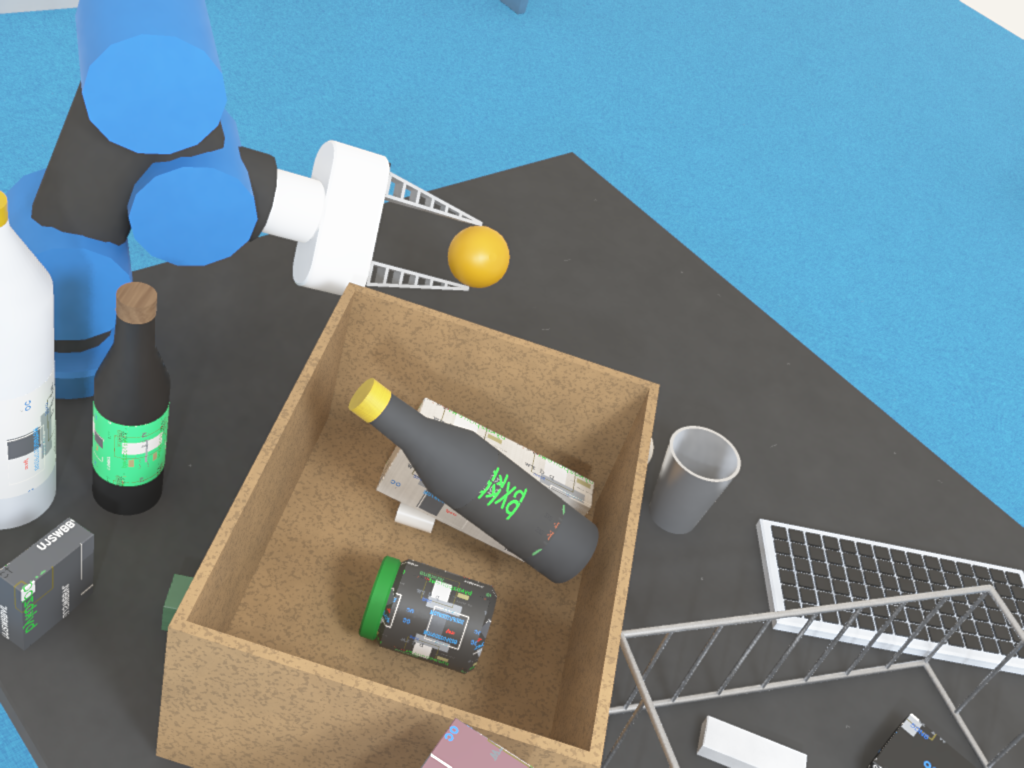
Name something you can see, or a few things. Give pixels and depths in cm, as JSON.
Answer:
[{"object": "cup", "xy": [687, 489], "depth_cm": 112.7}, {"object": "cylinder", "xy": [414, 518], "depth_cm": 108.3}]

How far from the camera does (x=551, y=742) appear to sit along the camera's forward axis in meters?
0.779

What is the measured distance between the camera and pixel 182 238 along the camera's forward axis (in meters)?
1.035

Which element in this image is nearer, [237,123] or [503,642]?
[503,642]

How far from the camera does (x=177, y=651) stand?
78.5cm

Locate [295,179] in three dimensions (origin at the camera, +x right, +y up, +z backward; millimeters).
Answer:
(-203, 191, -1093)

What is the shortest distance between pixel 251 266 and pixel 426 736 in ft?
2.233

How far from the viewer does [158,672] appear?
93.0 centimetres

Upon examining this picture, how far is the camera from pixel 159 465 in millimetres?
1012

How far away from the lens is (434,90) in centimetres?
331.7

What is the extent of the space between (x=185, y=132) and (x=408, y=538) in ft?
1.347

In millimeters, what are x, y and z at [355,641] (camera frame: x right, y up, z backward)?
(-133, -219, -993)

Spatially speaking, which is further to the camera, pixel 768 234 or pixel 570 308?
pixel 768 234

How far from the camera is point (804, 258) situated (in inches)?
124.86

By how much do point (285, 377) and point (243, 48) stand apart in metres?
2.274

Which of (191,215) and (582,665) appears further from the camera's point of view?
(191,215)

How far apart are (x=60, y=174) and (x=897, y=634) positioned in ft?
2.885

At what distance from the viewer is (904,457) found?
4.466ft
